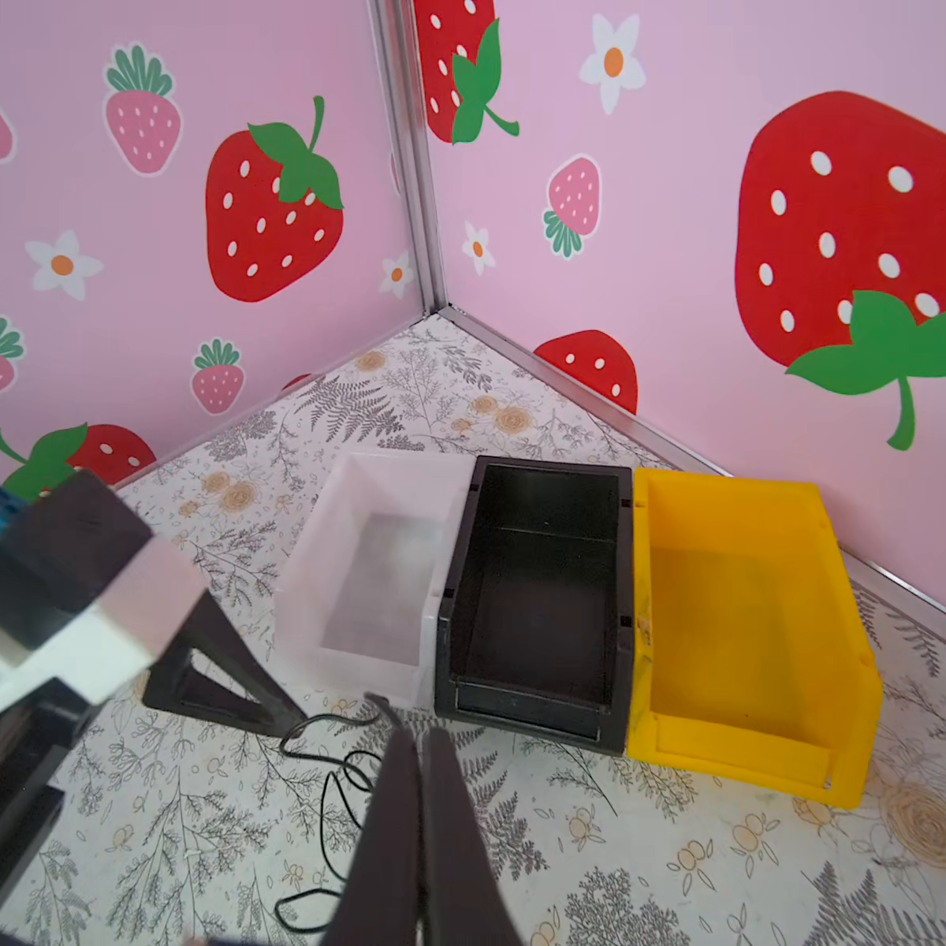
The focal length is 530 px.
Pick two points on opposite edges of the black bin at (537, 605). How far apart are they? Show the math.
Real span ≈ 18.3 cm
Edge pixels: (528, 733), (550, 461)
Apparent span = √((550 − 528)² + (733 − 461)²) = 273 px
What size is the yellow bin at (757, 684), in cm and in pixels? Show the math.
Real span ≈ 18.2 cm
Edge pixels: (753, 783), (760, 481)
Apparent span = √((760 − 753)² + (783 − 481)²) = 302 px
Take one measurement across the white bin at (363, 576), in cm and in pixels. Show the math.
Real span ≈ 18.4 cm
Edge pixels: (346, 694), (388, 450)
Apparent span = √((388 − 346)² + (694 − 450)²) = 248 px
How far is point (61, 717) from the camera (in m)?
0.18
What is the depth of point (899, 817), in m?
0.30
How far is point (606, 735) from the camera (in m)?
0.32
